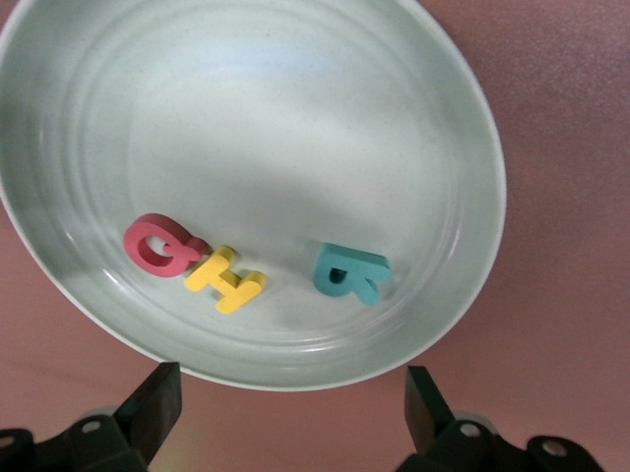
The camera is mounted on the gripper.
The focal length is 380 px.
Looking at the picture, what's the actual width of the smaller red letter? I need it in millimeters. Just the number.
32
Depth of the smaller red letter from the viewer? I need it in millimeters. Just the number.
179
